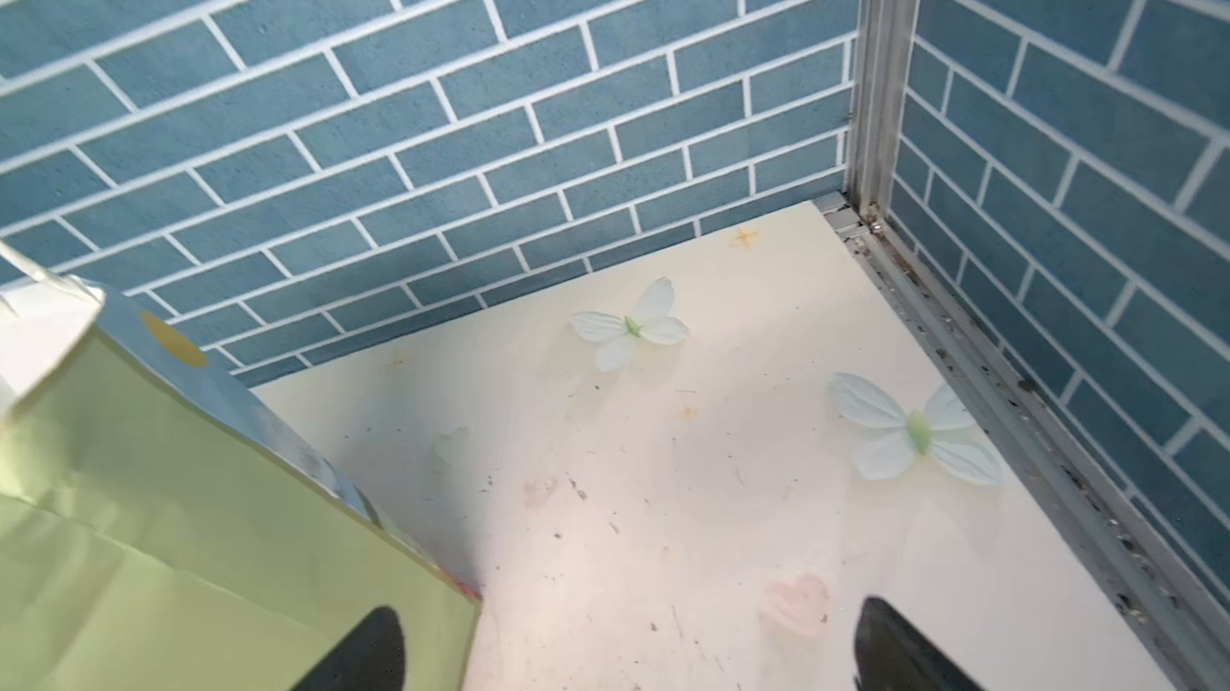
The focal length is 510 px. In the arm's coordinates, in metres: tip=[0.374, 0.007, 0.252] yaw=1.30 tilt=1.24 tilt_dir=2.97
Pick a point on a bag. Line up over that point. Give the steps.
Bag: at (159, 594)
Spot straight below the gripper: below the picture
Gap right in the picture: about -0.176 m
Gap up in the picture: about 0.034 m
Picture right, in the arm's axes = (cos(yaw), sin(yaw)) = (cos(1.30), sin(1.30)) = (0.267, 0.964)
Picture up, in the arm's axes = (-sin(yaw), cos(yaw)) = (-0.964, 0.267)
Move = gap right * picture right + gap up * picture up = -0.176 * (0.267, 0.964) + 0.034 * (-0.964, 0.267) = (-0.080, -0.161) m
Target = tip + move = (0.374, 0.007) + (-0.080, -0.161) = (0.294, -0.154) m
Distance to move = sqrt((-0.080)^2 + (-0.161)^2) = 0.180 m
Lined up to begin with (within 0.02 m)? 0.180 >= 0.02, so no
